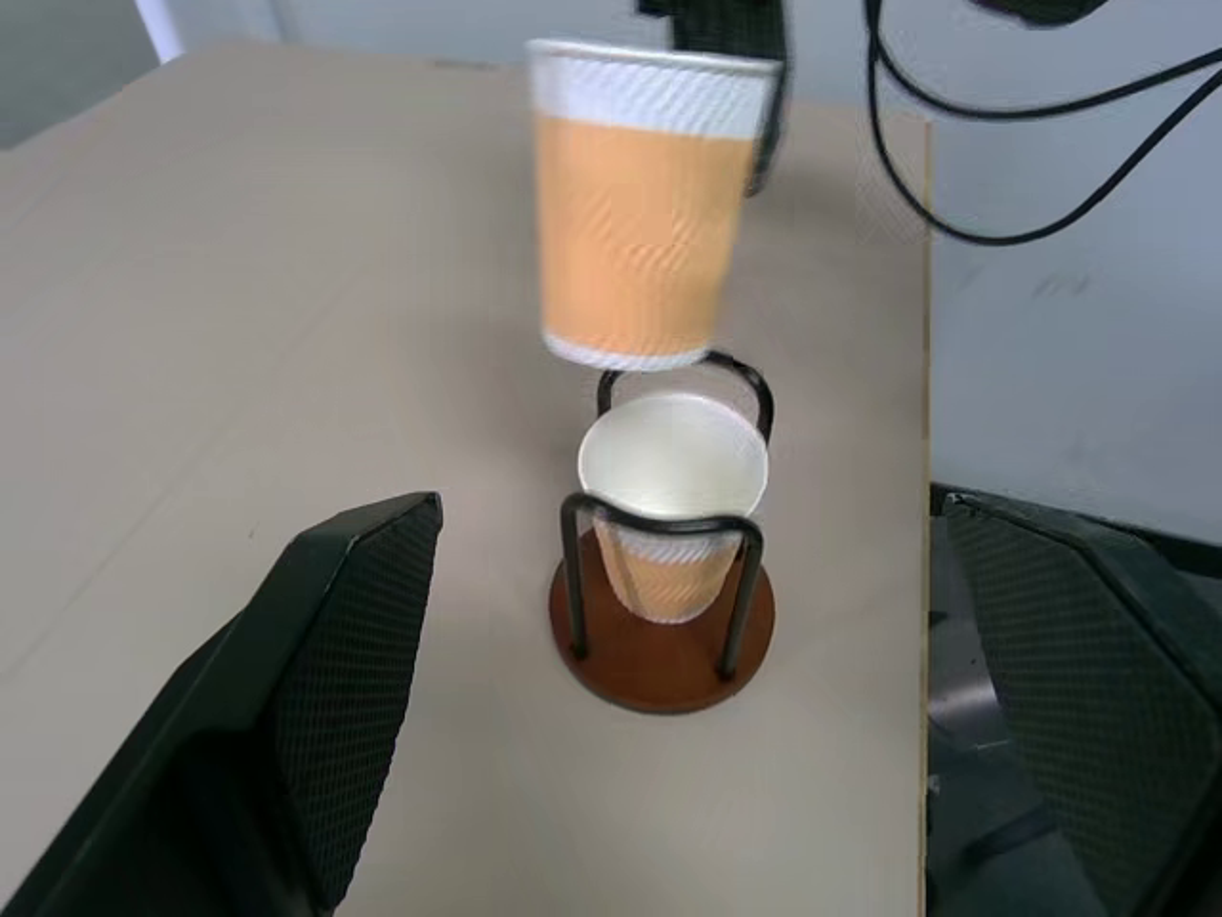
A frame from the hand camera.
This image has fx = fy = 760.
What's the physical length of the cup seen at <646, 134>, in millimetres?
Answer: Probably 99mm.
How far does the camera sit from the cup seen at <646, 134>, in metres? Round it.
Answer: The camera is 0.22m from the cup seen at <646, 134>.
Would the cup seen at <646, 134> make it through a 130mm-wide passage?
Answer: Yes.
